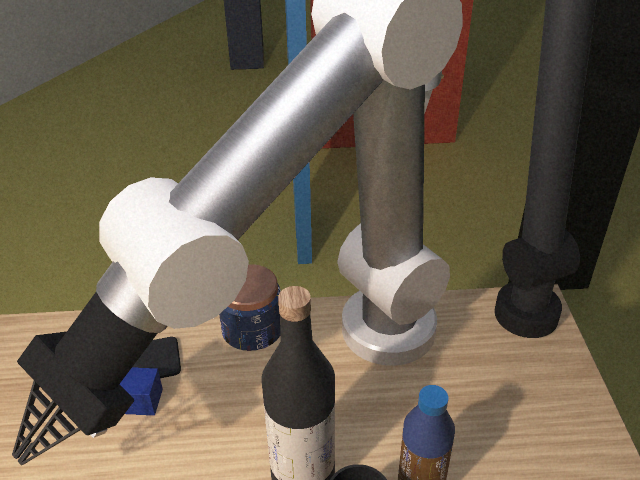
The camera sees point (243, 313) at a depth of 0.944 metres.
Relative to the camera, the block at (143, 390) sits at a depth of 0.889 metres.
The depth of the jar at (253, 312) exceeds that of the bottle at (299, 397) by 0.256 metres.
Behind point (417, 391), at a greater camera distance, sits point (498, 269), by 1.291 metres.
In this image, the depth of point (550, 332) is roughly 1.006 metres.
